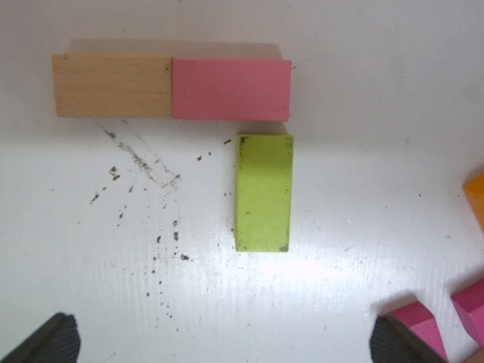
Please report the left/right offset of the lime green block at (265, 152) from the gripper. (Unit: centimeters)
Right: 2.0 cm
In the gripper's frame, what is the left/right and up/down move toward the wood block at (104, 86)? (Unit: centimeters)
Left: 6.0 cm and up: 5.0 cm
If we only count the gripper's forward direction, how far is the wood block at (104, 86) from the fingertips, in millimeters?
88 mm
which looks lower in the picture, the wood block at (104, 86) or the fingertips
The fingertips
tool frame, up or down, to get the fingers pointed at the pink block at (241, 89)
Up
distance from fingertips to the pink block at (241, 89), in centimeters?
10.0 cm
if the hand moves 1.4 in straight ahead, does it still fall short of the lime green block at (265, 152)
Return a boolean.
True
